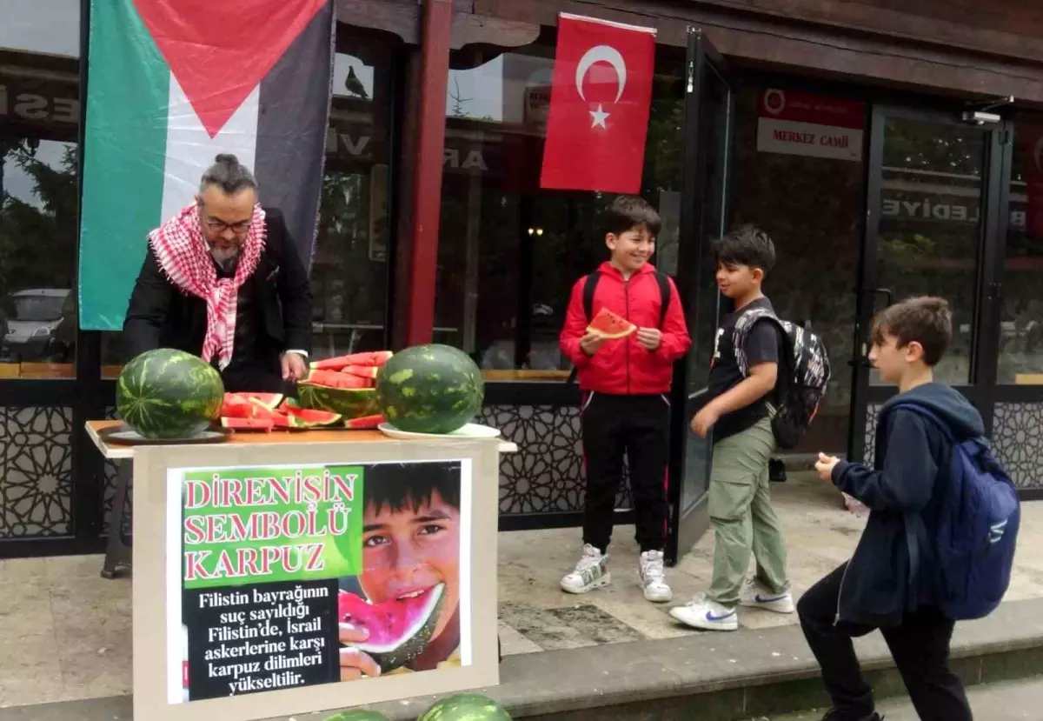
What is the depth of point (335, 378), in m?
3.564
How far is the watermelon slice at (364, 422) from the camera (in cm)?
353.1
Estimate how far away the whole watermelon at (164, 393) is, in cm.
292.8
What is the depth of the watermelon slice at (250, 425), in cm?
324.8
